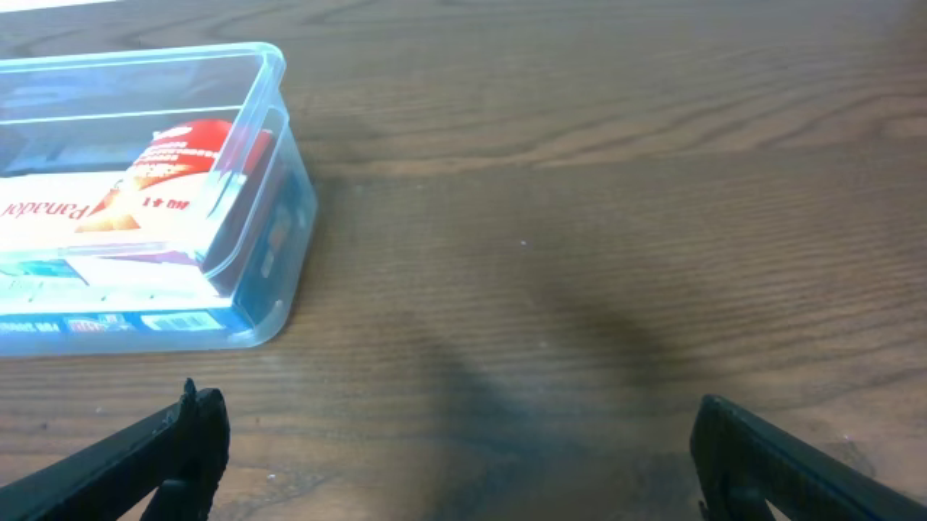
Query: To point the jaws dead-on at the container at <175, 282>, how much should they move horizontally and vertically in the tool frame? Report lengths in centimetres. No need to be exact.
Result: Left by 13 cm and down by 3 cm.
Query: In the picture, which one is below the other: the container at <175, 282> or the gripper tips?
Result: The gripper tips.
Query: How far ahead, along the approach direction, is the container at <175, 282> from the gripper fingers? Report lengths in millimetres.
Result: Approximately 116 mm.
